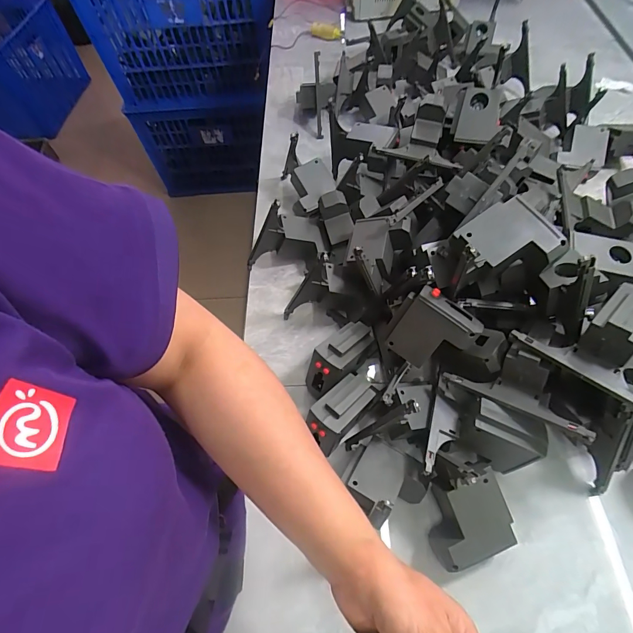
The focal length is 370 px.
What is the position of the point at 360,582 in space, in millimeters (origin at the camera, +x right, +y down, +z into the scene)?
(28, 171, 241)

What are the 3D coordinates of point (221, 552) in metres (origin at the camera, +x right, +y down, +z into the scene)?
(-0.078, 0.196, 0.311)

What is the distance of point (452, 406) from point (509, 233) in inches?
7.52

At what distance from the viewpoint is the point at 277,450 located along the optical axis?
25.7 centimetres

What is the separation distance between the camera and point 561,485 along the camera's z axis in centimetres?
42.4

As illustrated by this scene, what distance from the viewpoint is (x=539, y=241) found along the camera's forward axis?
364mm

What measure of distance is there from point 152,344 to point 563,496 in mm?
460

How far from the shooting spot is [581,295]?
0.34 metres

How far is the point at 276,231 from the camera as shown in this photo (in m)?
0.54

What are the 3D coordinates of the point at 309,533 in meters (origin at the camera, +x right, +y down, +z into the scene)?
(-0.005, 0.149, 0.257)

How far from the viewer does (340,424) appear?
1.290 feet

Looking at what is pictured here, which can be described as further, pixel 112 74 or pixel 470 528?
pixel 112 74

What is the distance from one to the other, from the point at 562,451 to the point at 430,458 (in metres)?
0.19

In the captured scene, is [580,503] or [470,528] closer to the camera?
[470,528]

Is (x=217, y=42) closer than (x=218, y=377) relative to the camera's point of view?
No

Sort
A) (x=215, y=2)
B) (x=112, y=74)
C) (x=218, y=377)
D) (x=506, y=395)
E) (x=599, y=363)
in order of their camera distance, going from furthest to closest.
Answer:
(x=112, y=74)
(x=215, y=2)
(x=506, y=395)
(x=599, y=363)
(x=218, y=377)

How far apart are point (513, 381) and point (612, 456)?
0.12m

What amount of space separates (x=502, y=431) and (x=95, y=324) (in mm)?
366

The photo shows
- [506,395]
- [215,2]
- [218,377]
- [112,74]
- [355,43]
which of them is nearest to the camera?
[218,377]

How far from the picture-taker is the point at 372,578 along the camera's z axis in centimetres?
23.8

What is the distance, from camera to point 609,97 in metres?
0.76

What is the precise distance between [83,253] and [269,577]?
37.5 cm

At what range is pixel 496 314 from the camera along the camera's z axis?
42.2 centimetres
